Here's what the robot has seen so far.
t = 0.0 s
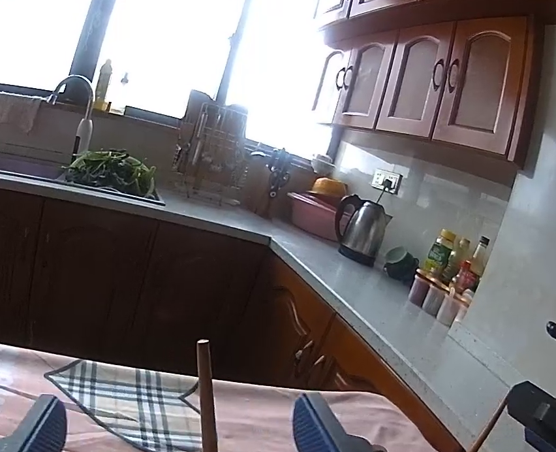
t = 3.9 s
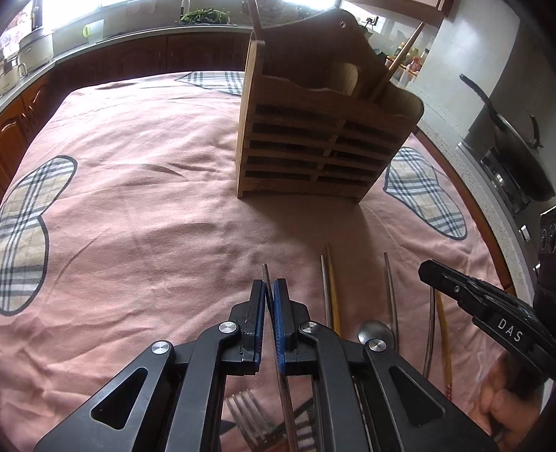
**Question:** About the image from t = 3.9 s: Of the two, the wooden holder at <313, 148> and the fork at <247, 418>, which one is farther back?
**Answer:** the wooden holder

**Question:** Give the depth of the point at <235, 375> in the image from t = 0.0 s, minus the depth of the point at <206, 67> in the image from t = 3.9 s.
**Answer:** 0.32 m

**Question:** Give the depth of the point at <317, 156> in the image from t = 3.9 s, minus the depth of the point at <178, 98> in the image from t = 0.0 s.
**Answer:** -1.63 m

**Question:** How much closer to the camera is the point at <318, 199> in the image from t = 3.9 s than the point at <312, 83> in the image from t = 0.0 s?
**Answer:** 1.66 m

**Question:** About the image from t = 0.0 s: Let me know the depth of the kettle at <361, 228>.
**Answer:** roughly 1.47 m

